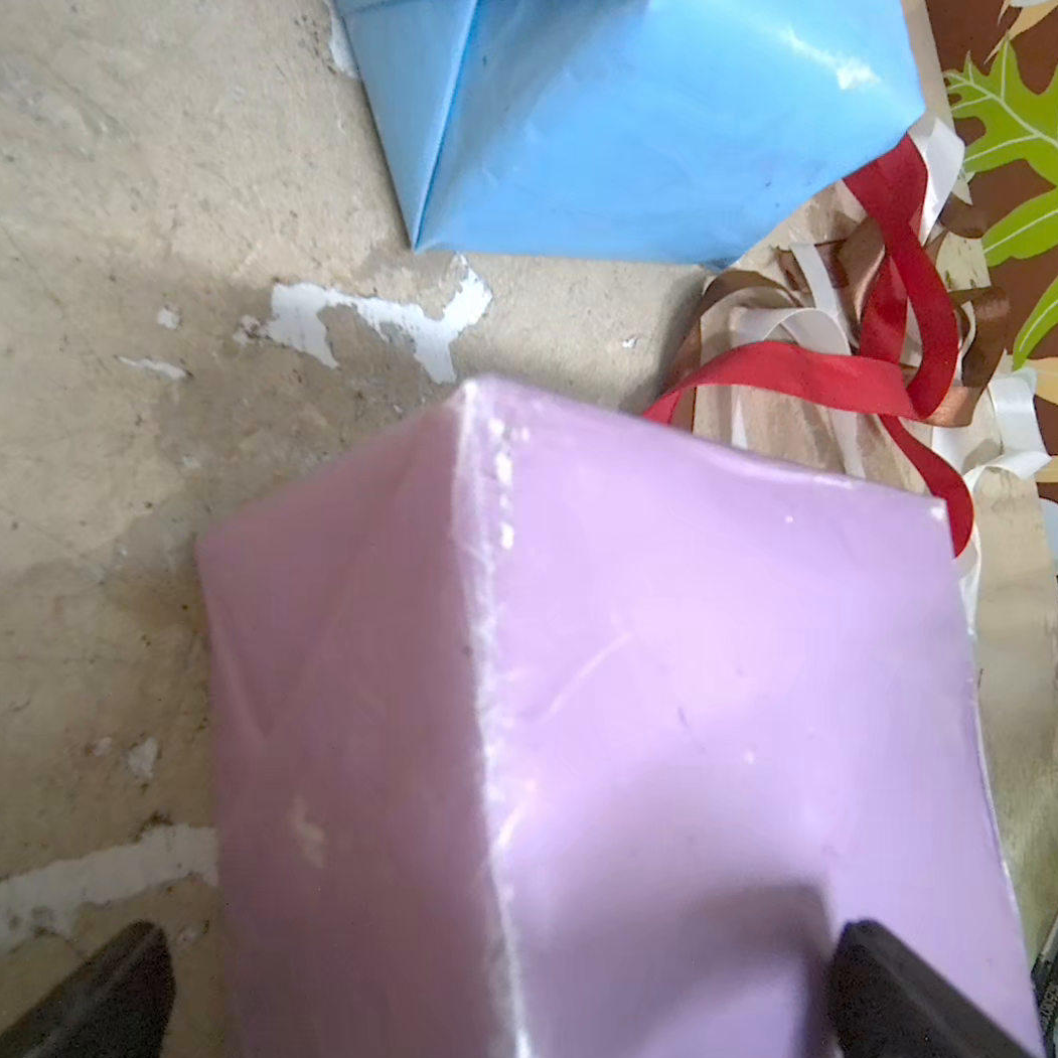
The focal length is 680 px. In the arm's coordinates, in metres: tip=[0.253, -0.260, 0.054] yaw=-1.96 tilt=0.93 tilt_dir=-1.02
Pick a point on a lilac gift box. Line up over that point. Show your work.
Lilac gift box: pixel (598, 703)
Spot straight below the gripper: (510, 964)
Error right in the image ~ -0.013 m, after correcting for the viewing angle (in raw pixels, the point is right of the landing spot)
Error up in the image ~ 0.031 m
Image right, in the arm's axes = (cos(yaw), sin(yaw)) = (cos(-1.96), sin(-1.96)) = (-0.379, -0.925)
Image up, in the arm's axes = (-sin(yaw), cos(yaw)) = (0.925, -0.379)
Move = error right * image right + error up * image up = -0.013 * (-0.379, -0.925) + 0.031 * (0.925, -0.379) = (0.034, 0.000) m
New position = tip + move = (0.253, -0.260) + (0.034, 0.000) = (0.287, -0.260) m
Distance to move = sqrt(0.034**2 + 0.000**2) = 0.034 m
Lined up already (within 0.02 m)? 0.034 >= 0.02, so no
